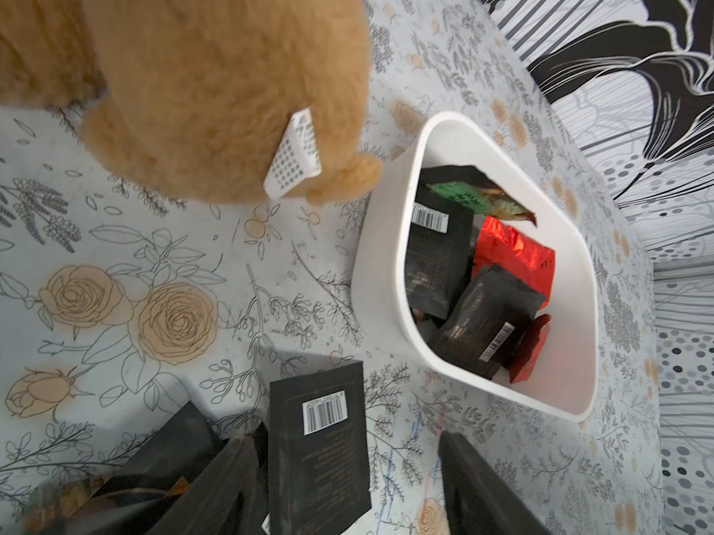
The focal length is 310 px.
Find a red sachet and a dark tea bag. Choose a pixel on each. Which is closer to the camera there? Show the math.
Red sachet: at (507, 248), depth ≈ 25.1 cm
Dark tea bag: at (435, 267), depth ≈ 22.0 cm
Depths: 22.0 < 25.1
Closer: dark tea bag
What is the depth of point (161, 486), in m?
0.129
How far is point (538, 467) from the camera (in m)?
0.312
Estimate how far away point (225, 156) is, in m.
0.109
